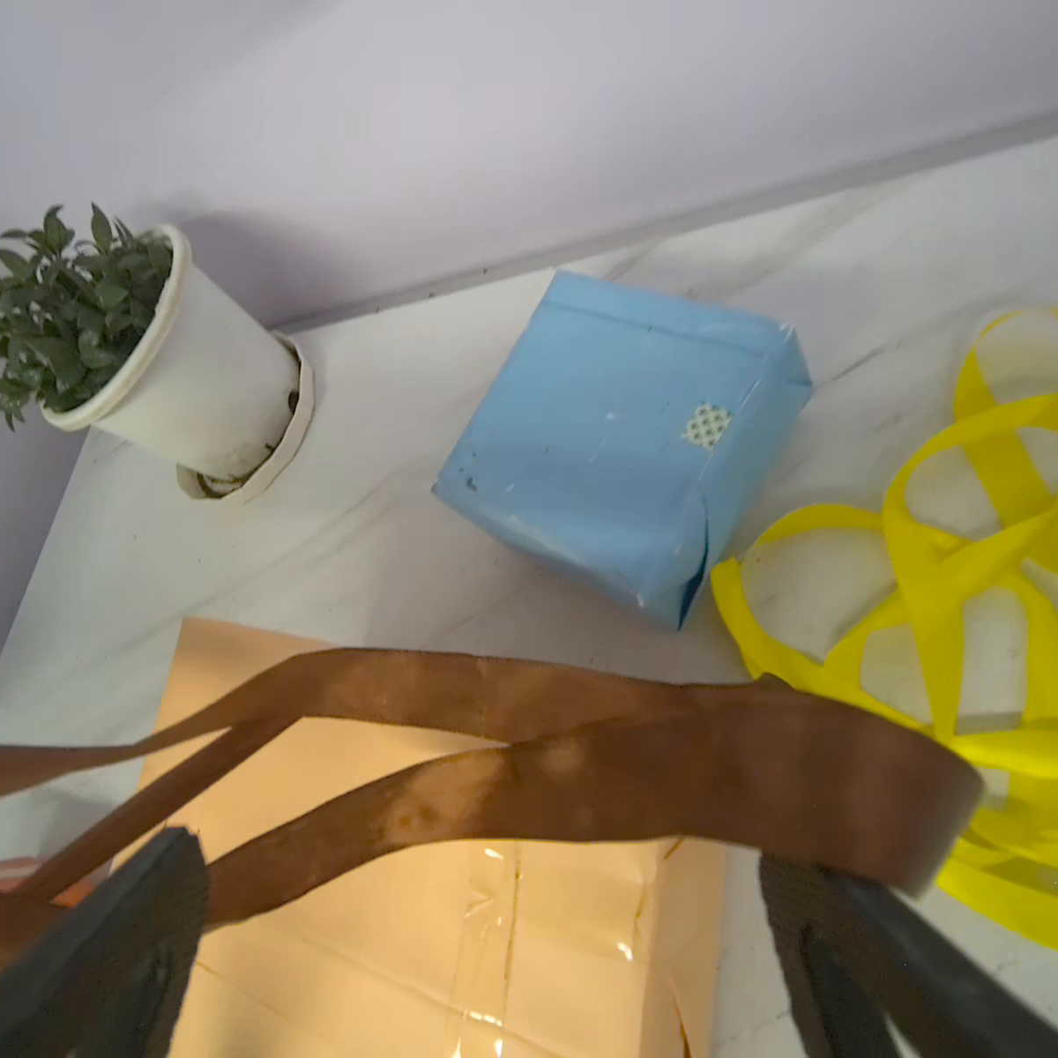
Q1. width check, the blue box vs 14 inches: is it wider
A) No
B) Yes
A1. A) No

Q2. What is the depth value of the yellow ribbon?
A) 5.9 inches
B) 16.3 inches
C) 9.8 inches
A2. C) 9.8 inches

